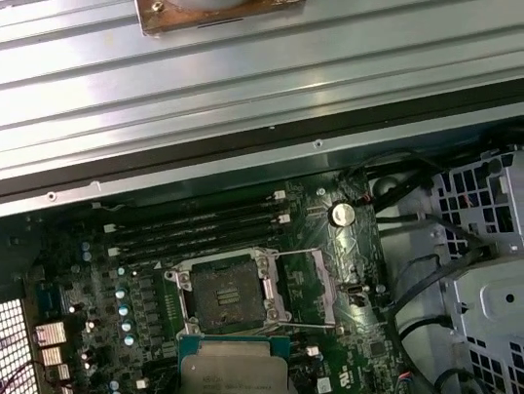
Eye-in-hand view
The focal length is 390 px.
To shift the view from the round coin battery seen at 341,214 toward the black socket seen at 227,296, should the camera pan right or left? Left.
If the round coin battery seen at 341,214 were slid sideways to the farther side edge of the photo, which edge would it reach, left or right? Left.
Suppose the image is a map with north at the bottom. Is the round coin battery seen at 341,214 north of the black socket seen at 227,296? No.
